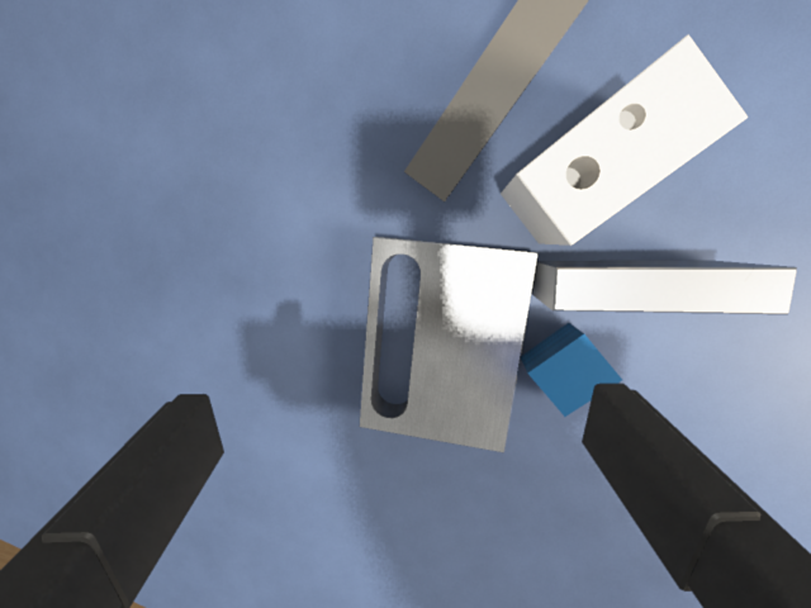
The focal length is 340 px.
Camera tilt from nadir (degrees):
14
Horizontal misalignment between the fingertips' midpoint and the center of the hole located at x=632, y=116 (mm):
110
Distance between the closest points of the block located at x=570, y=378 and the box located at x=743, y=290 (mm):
14
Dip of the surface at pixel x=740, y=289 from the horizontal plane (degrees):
0
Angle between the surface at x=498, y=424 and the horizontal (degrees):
0
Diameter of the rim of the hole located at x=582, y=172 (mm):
11
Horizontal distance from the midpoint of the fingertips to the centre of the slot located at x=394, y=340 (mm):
17
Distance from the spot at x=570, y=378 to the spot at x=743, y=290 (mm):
67
